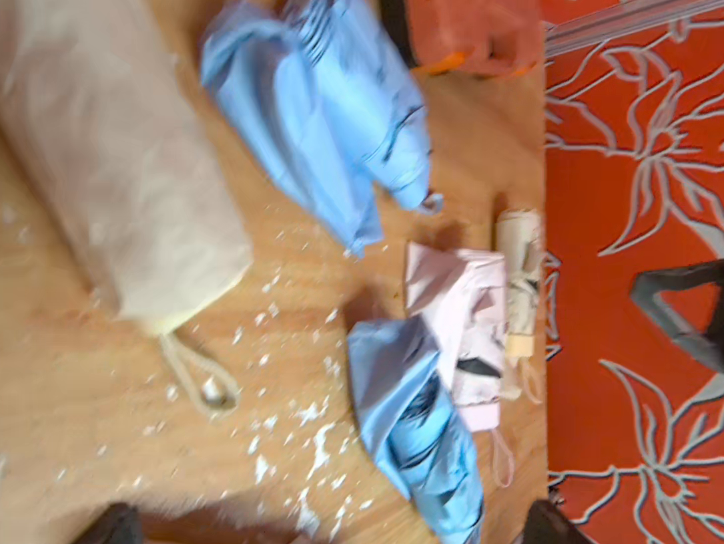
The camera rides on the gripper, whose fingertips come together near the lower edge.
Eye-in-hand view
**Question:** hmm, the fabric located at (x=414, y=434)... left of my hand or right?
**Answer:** right

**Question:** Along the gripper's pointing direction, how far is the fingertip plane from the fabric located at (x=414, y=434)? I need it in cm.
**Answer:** 17.1 centimetres

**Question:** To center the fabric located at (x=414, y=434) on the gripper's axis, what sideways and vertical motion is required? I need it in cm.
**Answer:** right 5.9 centimetres and down 15.1 centimetres

